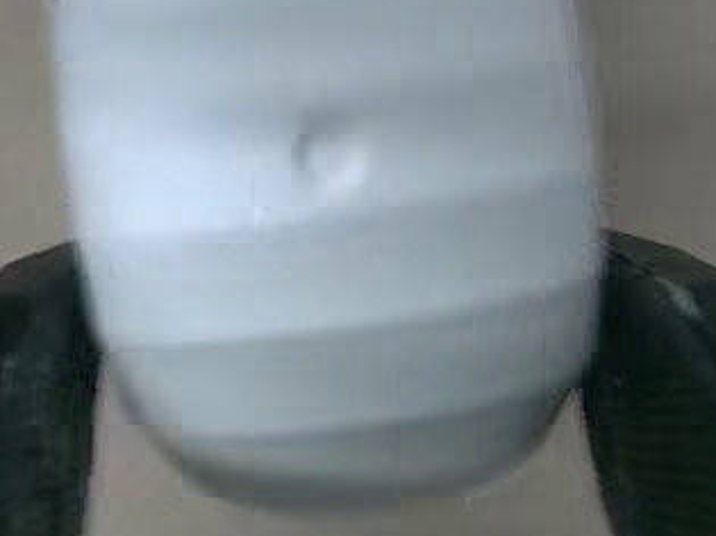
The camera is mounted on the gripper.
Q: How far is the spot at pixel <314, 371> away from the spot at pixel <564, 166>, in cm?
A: 2.6 cm
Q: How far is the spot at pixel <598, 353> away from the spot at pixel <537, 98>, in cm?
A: 2.5 cm
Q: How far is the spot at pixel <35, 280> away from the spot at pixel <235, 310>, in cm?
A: 1.8 cm
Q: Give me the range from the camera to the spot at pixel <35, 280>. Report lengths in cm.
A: 7.5 cm
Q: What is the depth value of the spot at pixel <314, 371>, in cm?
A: 7.2 cm
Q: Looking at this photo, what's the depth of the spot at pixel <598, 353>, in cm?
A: 8.5 cm
